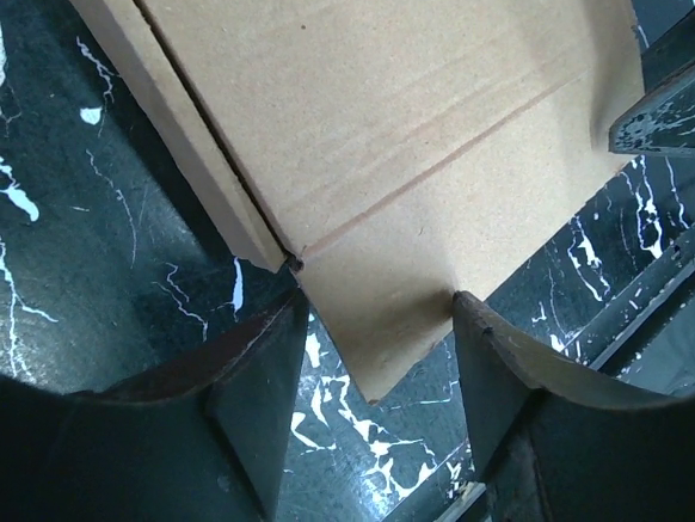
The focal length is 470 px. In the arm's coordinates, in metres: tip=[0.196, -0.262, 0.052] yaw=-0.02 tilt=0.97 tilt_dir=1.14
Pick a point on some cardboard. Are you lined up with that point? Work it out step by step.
Cardboard: pixel (388, 118)
Going straight down, the gripper lands at: (377, 300)
Error right in the picture ≈ -0.007 m, after correcting for the viewing angle (in raw pixels, the point is right of the landing spot)
Error up in the picture ≈ 0.052 m
Picture right, in the arm's axes = (cos(yaw), sin(yaw)) = (cos(-0.02), sin(-0.02)) = (1.000, -0.020)
Picture up, in the arm's axes = (-sin(yaw), cos(yaw)) = (0.020, 1.000)
Move = error right × picture right + error up × picture up = -0.007 × (1.000, -0.020) + 0.052 × (0.020, 1.000) = (-0.006, 0.052) m
New position = tip + move = (0.196, -0.262) + (-0.006, 0.052) = (0.190, -0.210) m
Length of the move = √((-0.006)² + 0.052²) = 0.052 m
Lined up (within 0.02 m)? 0.052 ≥ 0.02, so no
